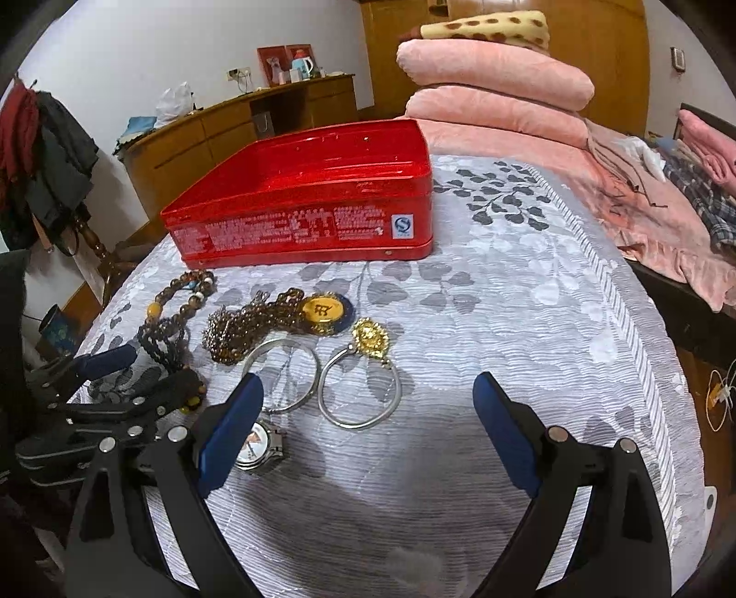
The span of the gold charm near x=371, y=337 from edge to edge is 2.4 centimetres.
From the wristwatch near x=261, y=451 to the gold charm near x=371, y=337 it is 8.8 centimetres.
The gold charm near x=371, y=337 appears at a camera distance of 16.3 centimetres.
